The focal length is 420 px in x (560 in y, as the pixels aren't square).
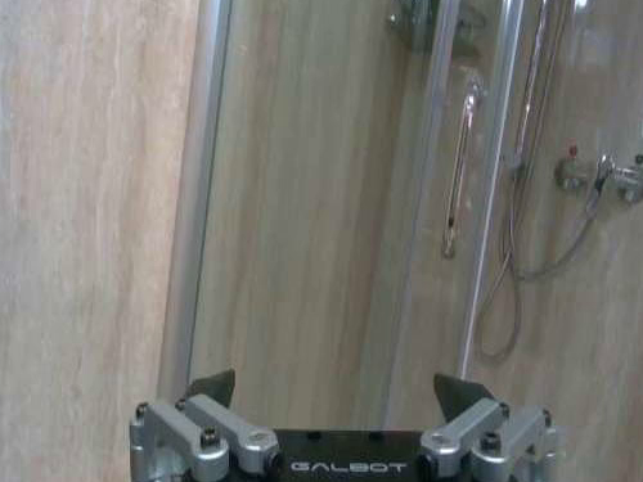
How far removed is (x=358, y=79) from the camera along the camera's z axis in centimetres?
54.6

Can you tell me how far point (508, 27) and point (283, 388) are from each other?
0.459 m

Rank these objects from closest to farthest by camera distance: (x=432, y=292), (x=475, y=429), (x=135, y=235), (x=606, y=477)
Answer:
(x=475, y=429)
(x=432, y=292)
(x=135, y=235)
(x=606, y=477)

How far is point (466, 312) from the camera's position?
507 millimetres

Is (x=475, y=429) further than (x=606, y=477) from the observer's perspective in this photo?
No

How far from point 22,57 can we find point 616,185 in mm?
1267

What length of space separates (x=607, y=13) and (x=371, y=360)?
1063 mm

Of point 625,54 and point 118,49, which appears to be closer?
point 118,49

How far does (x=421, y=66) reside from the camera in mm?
520

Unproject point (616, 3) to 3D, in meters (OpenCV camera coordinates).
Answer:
(0.773, -0.467, 1.104)

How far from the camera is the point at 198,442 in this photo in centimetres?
12.2

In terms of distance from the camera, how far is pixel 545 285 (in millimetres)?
1168

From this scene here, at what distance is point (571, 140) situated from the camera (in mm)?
1148

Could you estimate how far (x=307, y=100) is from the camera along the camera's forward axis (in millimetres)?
582

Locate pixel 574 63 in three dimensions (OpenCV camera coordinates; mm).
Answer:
(690, -363, 1149)

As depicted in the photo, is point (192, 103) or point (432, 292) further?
point (192, 103)

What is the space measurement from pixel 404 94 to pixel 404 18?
71 mm

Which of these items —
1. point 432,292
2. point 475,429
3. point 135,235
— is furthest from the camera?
point 135,235

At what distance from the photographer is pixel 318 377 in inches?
22.85

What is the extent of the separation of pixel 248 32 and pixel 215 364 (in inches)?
16.03

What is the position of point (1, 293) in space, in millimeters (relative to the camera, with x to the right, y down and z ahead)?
(-387, 48, 497)

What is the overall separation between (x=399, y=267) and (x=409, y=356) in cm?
8.4

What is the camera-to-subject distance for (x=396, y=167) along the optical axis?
1.755 feet
